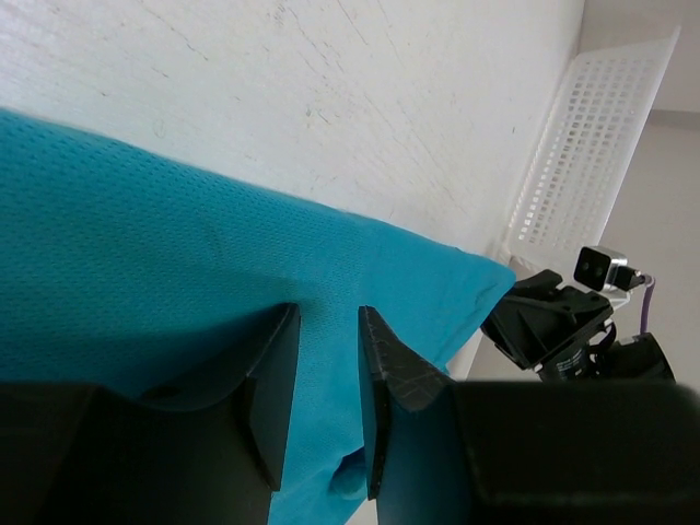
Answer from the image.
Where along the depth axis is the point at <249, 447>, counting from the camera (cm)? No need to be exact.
About 8 cm

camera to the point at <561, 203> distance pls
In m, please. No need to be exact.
About 0.54 m

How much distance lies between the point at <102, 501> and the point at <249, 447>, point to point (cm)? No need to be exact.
About 4 cm

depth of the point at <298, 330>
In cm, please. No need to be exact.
About 15 cm

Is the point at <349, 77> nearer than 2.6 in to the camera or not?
Nope

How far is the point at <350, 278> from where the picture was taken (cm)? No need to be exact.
About 17 cm

